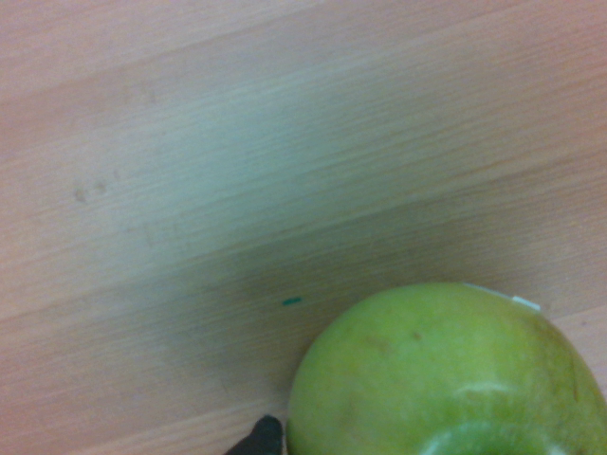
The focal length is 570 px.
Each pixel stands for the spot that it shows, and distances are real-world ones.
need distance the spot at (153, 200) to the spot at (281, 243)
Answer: Around 3.7 cm, point to point.
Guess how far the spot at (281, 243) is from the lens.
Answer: Roughly 15.8 cm from the viewpoint.
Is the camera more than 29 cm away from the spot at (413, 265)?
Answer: No.
